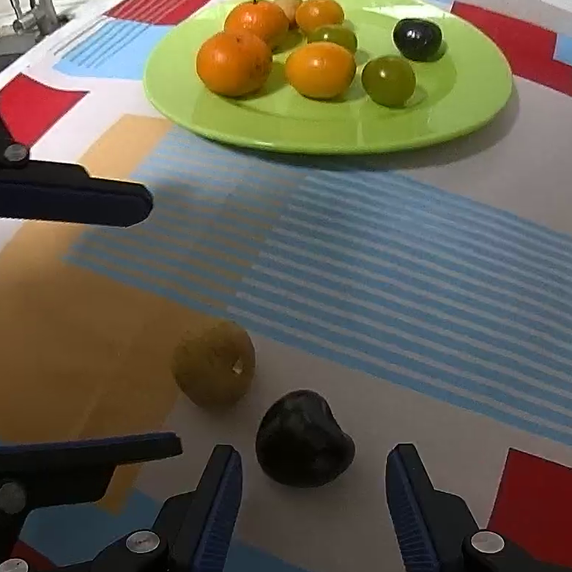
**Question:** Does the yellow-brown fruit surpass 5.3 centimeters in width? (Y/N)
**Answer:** N

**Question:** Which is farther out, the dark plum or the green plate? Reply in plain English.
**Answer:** It would be the green plate.

